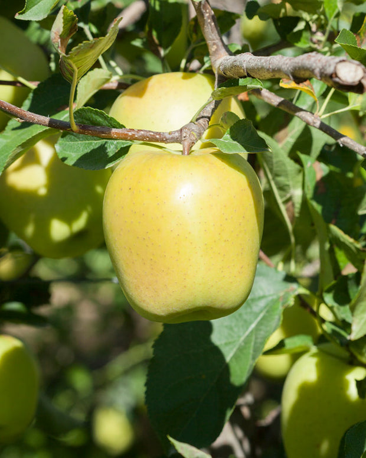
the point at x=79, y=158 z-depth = 0.34 m
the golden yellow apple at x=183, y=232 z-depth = 0.32 m
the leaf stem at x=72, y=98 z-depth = 0.31 m
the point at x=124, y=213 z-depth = 0.32 m
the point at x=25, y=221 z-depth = 0.42 m
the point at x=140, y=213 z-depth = 0.32 m
